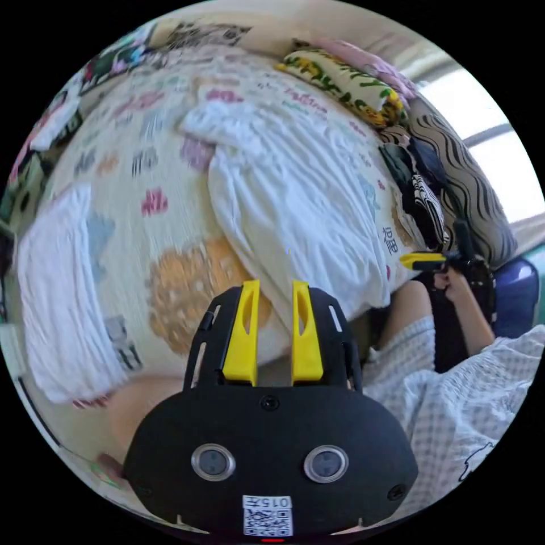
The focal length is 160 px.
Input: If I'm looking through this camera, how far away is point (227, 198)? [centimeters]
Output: 27.3 centimeters.
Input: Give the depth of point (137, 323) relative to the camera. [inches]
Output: I'd estimate 7.5 inches.
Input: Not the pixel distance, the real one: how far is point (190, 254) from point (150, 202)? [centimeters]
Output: roughly 13.4 centimeters
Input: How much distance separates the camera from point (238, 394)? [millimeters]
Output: 48 millimeters.
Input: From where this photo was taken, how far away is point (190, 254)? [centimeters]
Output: It's 24.0 centimeters away.
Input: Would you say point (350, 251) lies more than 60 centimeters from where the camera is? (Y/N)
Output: N
